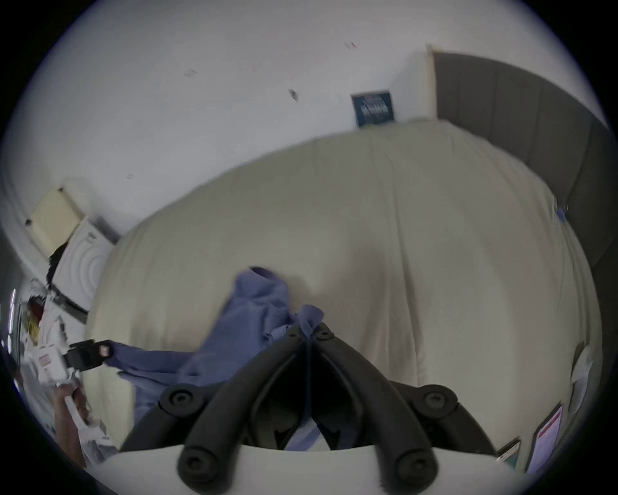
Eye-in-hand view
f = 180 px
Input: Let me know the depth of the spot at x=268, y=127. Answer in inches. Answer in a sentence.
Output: It's roughly 25.1 in from the lens.
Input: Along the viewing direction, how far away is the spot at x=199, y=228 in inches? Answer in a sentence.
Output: Its depth is about 18.5 in.
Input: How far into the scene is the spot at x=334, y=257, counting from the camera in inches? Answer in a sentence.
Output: It's about 11.2 in away.
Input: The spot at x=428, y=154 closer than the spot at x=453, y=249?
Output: no
